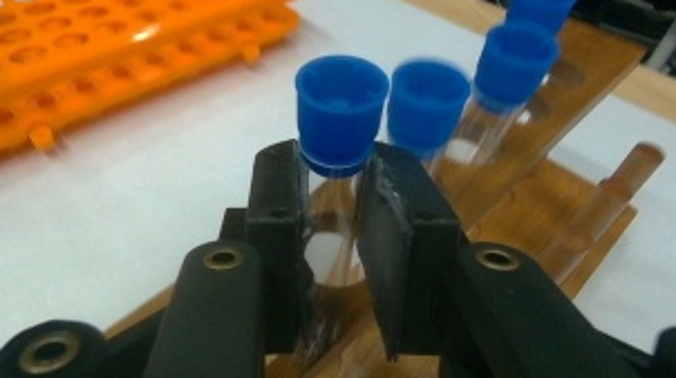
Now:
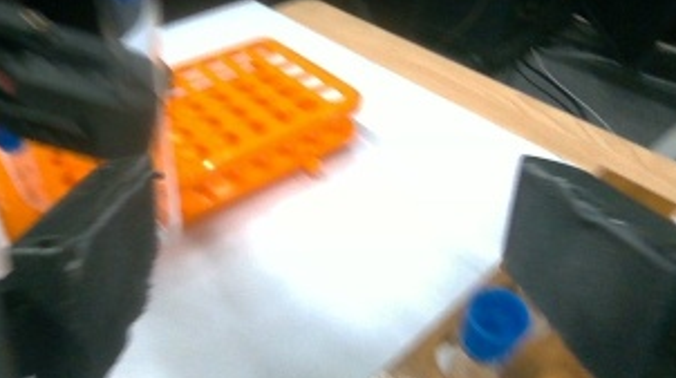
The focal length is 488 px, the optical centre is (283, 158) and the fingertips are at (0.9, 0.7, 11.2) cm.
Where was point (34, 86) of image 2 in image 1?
out of view
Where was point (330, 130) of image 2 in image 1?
[269, 19]
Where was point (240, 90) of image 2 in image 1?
out of view
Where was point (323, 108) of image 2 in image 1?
out of view
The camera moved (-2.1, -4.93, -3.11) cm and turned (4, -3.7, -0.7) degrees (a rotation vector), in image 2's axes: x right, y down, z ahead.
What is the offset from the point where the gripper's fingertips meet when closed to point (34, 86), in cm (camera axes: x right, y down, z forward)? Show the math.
Match in image 1: out of view, so can't triangulate
Estimated depth: about 12.5 cm
Right of the camera = (x - centre x) * depth / focal length = (34 - 283) * 12.5 / 488 = -6.4 cm
Down from the camera = (y - centre y) * depth / focal length = (86 - 158) * 12.5 / 488 = -1.8 cm
Offset = (right, down, depth) - fingertips = (-6.4, -1.8, 12.5) - (0.9, 0.7, 11.2) = (-7.3, -2.5, 1.3) cm
Is that point where the fingertips would close? no
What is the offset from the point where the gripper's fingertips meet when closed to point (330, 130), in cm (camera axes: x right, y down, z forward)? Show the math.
Match in image 1: (269, 19)
Lens distortion: small
Corrected for the turn = (269, 19) rotated by (-4, 3.7, 0.7) degrees = (302, 55)
Parallax in y = 55 - 130 = -75 px
Pixels from centre = 55 - 158 = -103 px
Depth = (focal length * move down - pixels from centre * move ahead) / parallax = (488 * (-4.93) - (-103) * (-3.11)) / (-75) = (-2405.84 - 320.33) / (-75) = -2726.17 / (-75) = 36.3 cm
Right of the camera = (x - centre x) * depth / focal length = (330 - 283) * 36.3 / 488 = 3.5 cm
Down from the camera = (y - centre y) * depth / focal length = (130 - 158) * 36.3 / 488 = -2.1 cm
Offset = (right, down, depth) - fingertips = (3.5, -2.1, 36.3) - (0.9, 0.7, 11.2) = (2.6, -2.8, 25.1) cm
Is that point where the fingertips would close? no
